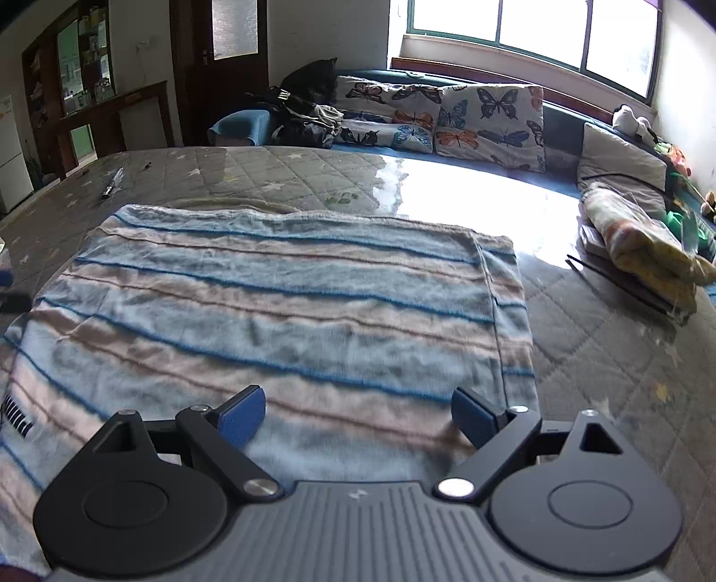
depth of the surface at (x=300, y=363)
A. 9 cm
B. 18 cm
B
The striped towel at pixel (x=286, y=313) is it farther from camera than the surface at (x=363, y=79)?
A. No
B. Yes
A
Tell me the distance from the camera to the grey quilted mattress at pixel (x=595, y=358).
A. 5 cm
B. 37 cm
C. 10 cm
D. 19 cm
D
For this image, determine the depth of the surface at (x=208, y=470).
A. 4 cm
B. 7 cm
B
Tell me the distance from the camera to the surface at (x=419, y=331).
A. 85 cm
B. 177 cm
C. 41 cm
D. 20 cm
D
What distance is the surface at (x=120, y=220) from the camera at?
A. 19 cm
B. 30 cm
C. 47 cm
B
What's the straight distance from the surface at (x=300, y=363) over to the striped towel at pixel (x=286, y=313)?
A. 6 cm
B. 4 cm
B
Can you see whether the surface at (x=607, y=369) or the surface at (x=491, y=70) is farther from the camera?
A. the surface at (x=607, y=369)
B. the surface at (x=491, y=70)
B
